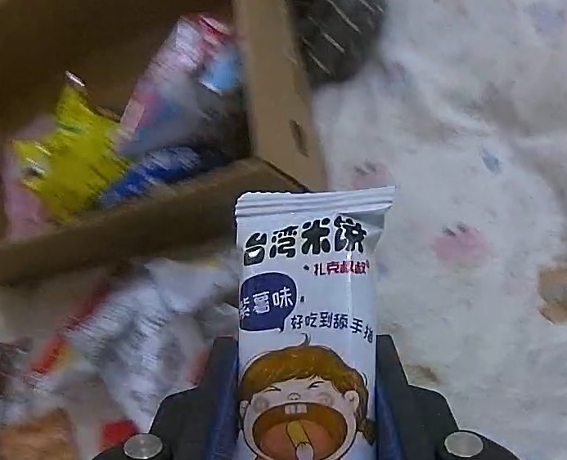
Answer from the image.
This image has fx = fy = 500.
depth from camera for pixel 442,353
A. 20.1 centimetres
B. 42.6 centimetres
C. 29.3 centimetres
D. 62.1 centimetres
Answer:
A
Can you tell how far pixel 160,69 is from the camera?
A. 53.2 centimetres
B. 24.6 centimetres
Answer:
B
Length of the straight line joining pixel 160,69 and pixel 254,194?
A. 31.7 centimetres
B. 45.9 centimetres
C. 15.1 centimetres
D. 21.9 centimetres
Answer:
C
